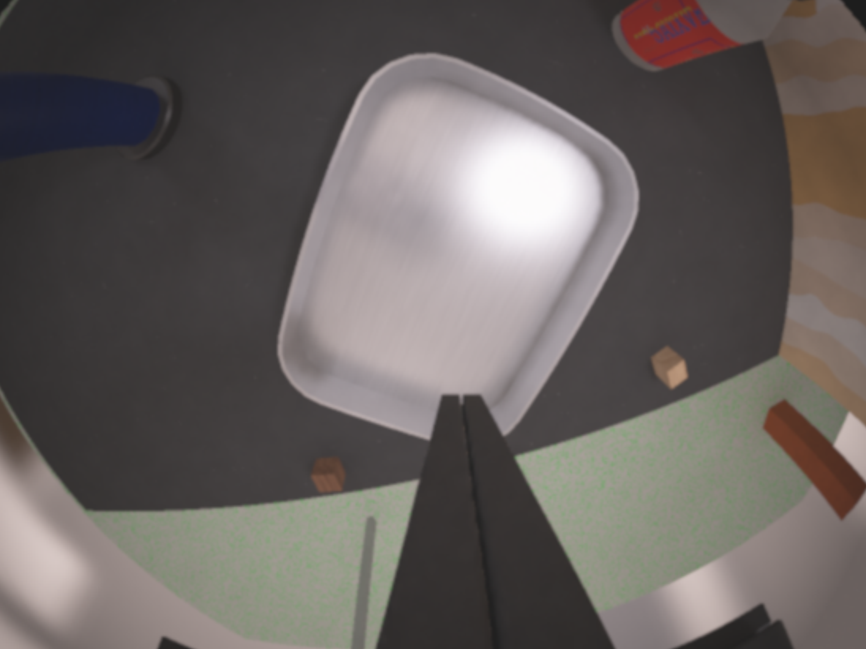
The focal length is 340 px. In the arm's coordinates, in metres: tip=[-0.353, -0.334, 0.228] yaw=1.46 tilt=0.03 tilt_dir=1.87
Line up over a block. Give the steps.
Block: pixel (327, 474)
Spot straight below the gripper: (437, 273)
Offset right in the picture ≈ -0.127 m
Offset up in the picture ≈ -0.217 m
Picture right, in the arm's axes = (cos(yaw), sin(yaw)) = (cos(1.46), sin(1.46)) = (0.111, 0.994)
Picture up, in the arm's axes = (-sin(yaw), cos(yaw)) = (-0.994, 0.111)
Move = offset right * picture right + offset up * picture up = -0.127 * (0.111, 0.994) + (-0.217) * (-0.994, 0.111) = (0.202, -0.150) m
New position = tip + move = (-0.353, -0.334) + (0.202, -0.150) = (-0.151, -0.484) m
Length of the move = sqrt(0.202^2 + (-0.150)^2) = 0.252 m
Already lined up (within 0.02 m)? 0.252 >= 0.02, so no
